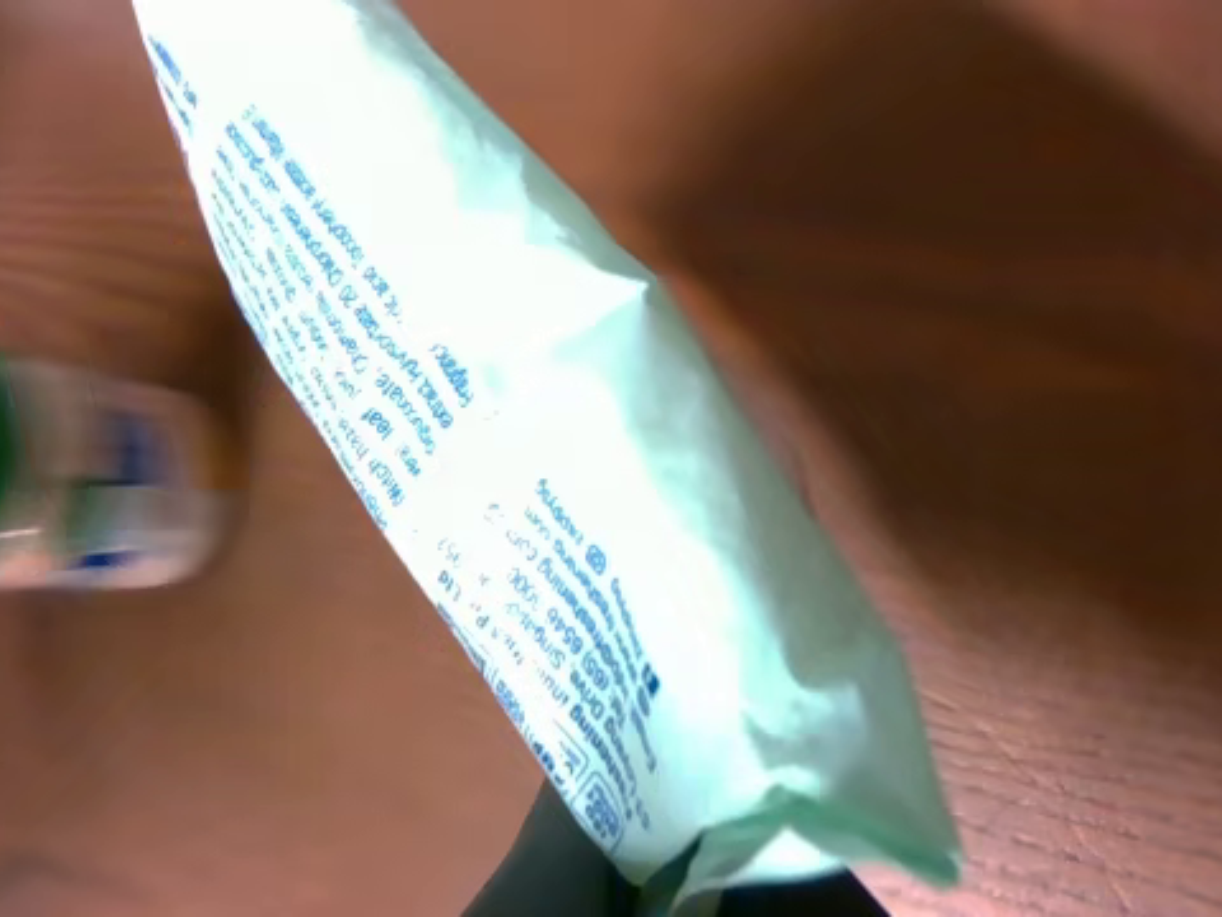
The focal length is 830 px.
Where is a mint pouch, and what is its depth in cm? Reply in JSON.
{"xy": [619, 556], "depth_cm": 6.9}
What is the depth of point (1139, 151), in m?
0.148
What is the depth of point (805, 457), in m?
0.171
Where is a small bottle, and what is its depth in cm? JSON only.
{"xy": [31, 469], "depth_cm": 21.6}
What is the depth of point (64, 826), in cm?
28.1
